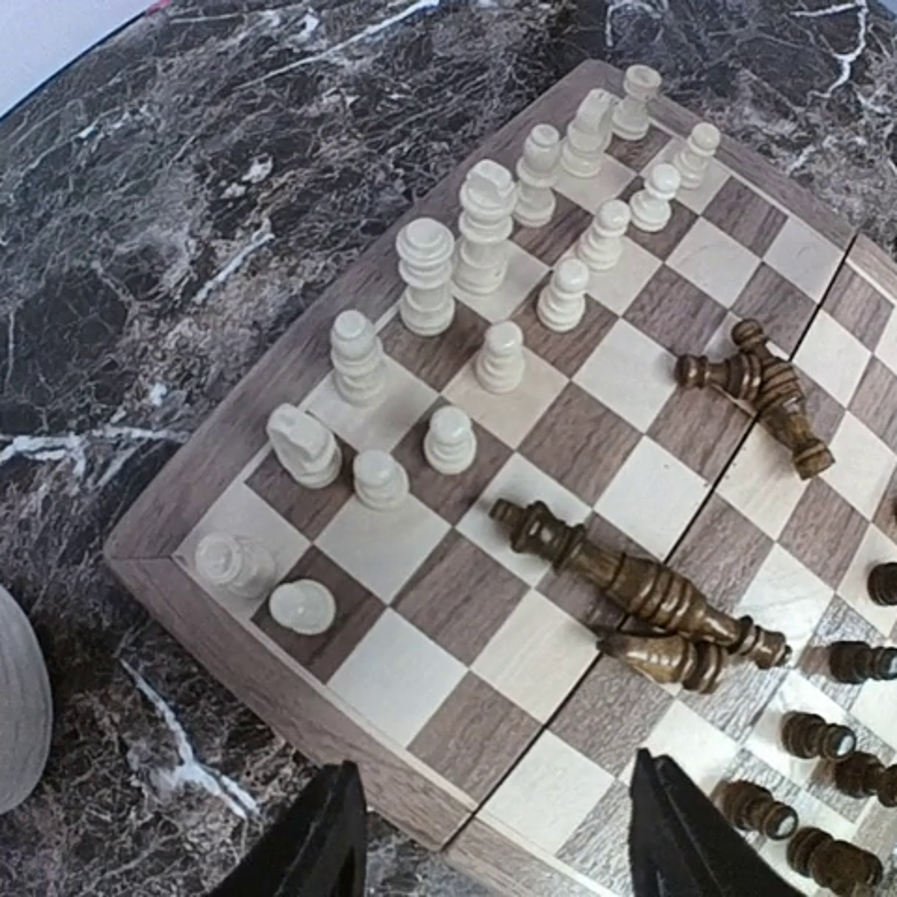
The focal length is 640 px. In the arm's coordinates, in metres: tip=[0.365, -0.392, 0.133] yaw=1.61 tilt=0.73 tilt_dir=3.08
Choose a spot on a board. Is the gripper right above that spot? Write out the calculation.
Board: at (458, 677)
Spot straight below the gripper: (469, 727)
Error right in the image: about -0.003 m
Error up in the image: about 0.015 m
Image right, in the arm's axes = (cos(yaw), sin(yaw)) = (cos(1.61), sin(1.61)) = (-0.039, 0.999)
Image up, in the arm's axes = (-sin(yaw), cos(yaw)) = (-0.999, -0.039)
Move = error right * image right + error up * image up = -0.003 * (-0.039, 0.999) + 0.015 * (-0.999, -0.039) = (-0.015, -0.004) m
Target = tip + move = (0.365, -0.392) + (-0.015, -0.004) = (0.350, -0.396) m
Length of the move = sqrt((-0.015)^2 + (-0.004)^2) = 0.016 m
Lined up (within 0.02 m)? 0.016 < 0.02, so yes
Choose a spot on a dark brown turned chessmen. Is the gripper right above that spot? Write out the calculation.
Dark brown turned chessmen: at (862, 776)
Spot straight below the gripper: (469, 727)
Error right in the image: about 0.127 m
Error up in the image: about -0.029 m
Image right, in the arm's axes = (cos(yaw), sin(yaw)) = (cos(1.61), sin(1.61)) = (-0.039, 0.999)
Image up, in the arm's axes = (-sin(yaw), cos(yaw)) = (-0.999, -0.039)
Move = error right * image right + error up * image up = 0.127 * (-0.039, 0.999) + (-0.029) * (-0.999, -0.039) = (0.024, 0.128) m
Target = tip + move = (0.365, -0.392) + (0.024, 0.128) = (0.389, -0.264) m
Length of the move = sqrt(0.024^2 + 0.128^2) = 0.130 m
Lined up (within 0.02 m)? 0.130 >= 0.02, so no
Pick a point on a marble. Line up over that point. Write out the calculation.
Marble: at (111, 256)
Spot straight below the gripper: (469, 727)
Error right in the image: about -0.154 m
Error up in the image: about 0.177 m
Image right, in the arm's axes = (cos(yaw), sin(yaw)) = (cos(1.61), sin(1.61)) = (-0.039, 0.999)
Image up, in the arm's axes = (-sin(yaw), cos(yaw)) = (-0.999, -0.039)
Move = error right * image right + error up * image up = -0.154 * (-0.039, 0.999) + 0.177 * (-0.999, -0.039) = (-0.171, -0.161) m
Target = tip + move = (0.365, -0.392) + (-0.171, -0.161) = (0.194, -0.553) m
Length of the move = sqrt((-0.171)^2 + (-0.161)^2) = 0.235 m
Lined up before the move (within 0.02 m)? 0.235 >= 0.02, so no
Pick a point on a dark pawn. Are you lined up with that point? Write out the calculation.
Dark pawn: at (808, 737)
Spot straight below the gripper: (469, 727)
Error right in the image: about 0.106 m
Error up in the image: about -0.011 m
Image right, in the arm's axes = (cos(yaw), sin(yaw)) = (cos(1.61), sin(1.61)) = (-0.039, 0.999)
Image up, in the arm's axes = (-sin(yaw), cos(yaw)) = (-0.999, -0.039)
Move = error right * image right + error up * image up = 0.106 * (-0.039, 0.999) + (-0.011) * (-0.999, -0.039) = (0.007, 0.106) m
Target = tip + move = (0.365, -0.392) + (0.007, 0.106) = (0.372, -0.286) m
Length of the move = sqrt(0.007^2 + 0.106^2) = 0.106 m
Lined up (within 0.02 m)? 0.106 >= 0.02, so no
